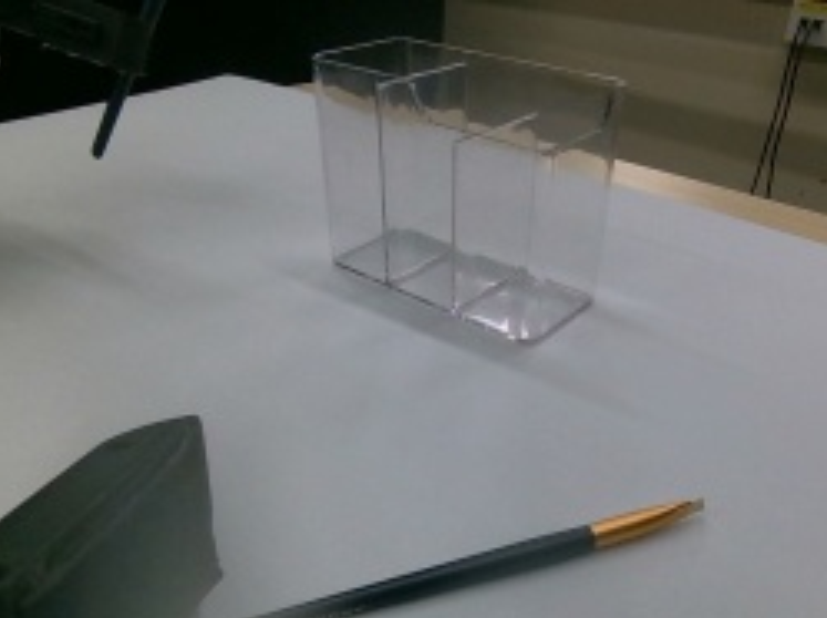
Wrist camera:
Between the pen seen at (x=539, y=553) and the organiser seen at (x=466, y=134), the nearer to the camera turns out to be the pen.
